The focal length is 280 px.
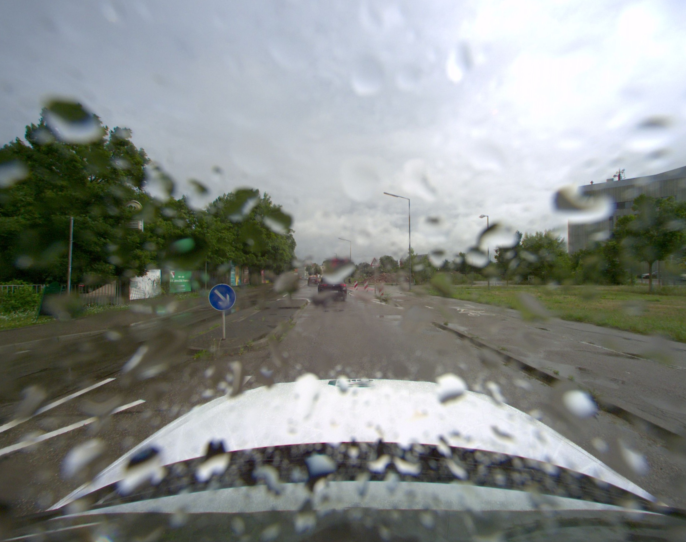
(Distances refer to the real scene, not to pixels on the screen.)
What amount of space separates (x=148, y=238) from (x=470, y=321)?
16.4m

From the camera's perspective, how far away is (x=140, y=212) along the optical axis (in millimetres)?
13884

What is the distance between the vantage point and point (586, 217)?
7279cm

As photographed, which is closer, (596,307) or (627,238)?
(596,307)

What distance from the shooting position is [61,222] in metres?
11.4

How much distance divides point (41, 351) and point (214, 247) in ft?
54.5

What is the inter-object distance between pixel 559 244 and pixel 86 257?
55.5 meters

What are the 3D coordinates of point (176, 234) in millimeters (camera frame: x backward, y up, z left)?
(-19442, 2528, 11643)

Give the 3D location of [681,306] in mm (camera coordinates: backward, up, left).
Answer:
(-10187, -1326, -12757)

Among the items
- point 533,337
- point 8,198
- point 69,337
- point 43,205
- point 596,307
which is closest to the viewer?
point 533,337

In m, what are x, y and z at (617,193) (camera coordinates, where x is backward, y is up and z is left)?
(-69.30, 19.35, -69.84)

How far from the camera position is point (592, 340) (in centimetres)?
564

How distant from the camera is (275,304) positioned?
6.47m

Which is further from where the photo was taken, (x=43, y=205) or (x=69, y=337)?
(x=43, y=205)

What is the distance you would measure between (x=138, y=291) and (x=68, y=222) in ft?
16.5

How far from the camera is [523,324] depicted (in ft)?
24.6

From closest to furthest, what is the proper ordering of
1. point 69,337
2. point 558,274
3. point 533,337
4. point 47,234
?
point 533,337
point 69,337
point 47,234
point 558,274

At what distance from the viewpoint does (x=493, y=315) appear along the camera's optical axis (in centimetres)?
911

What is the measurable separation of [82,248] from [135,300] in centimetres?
442

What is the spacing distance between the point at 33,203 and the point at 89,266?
3.04 meters

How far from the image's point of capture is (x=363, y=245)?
766 inches

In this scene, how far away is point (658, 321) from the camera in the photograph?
6.81m
